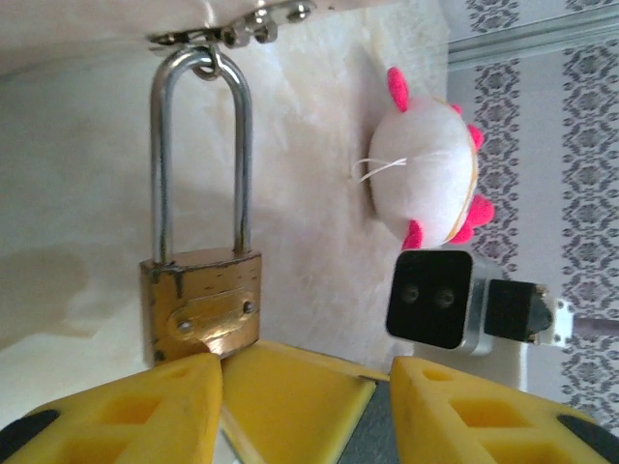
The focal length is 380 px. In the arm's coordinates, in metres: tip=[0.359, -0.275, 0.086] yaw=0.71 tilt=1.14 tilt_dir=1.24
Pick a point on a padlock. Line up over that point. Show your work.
Padlock: pixel (201, 309)
Going straight down, the gripper lands at: (269, 367)
Error right in the picture ≈ -0.015 m
Error up in the picture ≈ 0.016 m
Picture right, in the arm's axes = (cos(yaw), sin(yaw)) = (cos(0.71), sin(0.71)) = (0.758, 0.652)
Picture up, in the arm's axes = (-sin(yaw), cos(yaw)) = (-0.652, 0.758)
Move = error right × picture right + error up × picture up = -0.015 × (0.758, 0.652) + 0.016 × (-0.652, 0.758) = (-0.022, 0.002) m
Goal = tip + move = (0.359, -0.275) + (-0.022, 0.002) = (0.337, -0.273) m
Distance to move = √((-0.022)² + 0.002²) = 0.022 m
Lined up already (within 0.02 m)? 0.022 ≥ 0.02, so no
